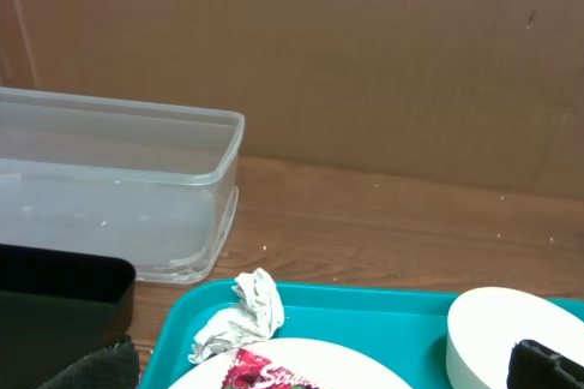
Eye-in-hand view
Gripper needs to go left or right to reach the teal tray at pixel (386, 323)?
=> right
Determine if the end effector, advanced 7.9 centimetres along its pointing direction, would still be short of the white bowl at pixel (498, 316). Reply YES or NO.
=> YES
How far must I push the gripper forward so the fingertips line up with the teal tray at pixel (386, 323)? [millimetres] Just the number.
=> 187
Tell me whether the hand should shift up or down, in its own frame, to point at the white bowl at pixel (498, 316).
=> down
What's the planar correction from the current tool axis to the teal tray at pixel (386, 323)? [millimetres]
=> 53 to the right, 155 down
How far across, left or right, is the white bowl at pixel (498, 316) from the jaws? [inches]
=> 5.1 to the right
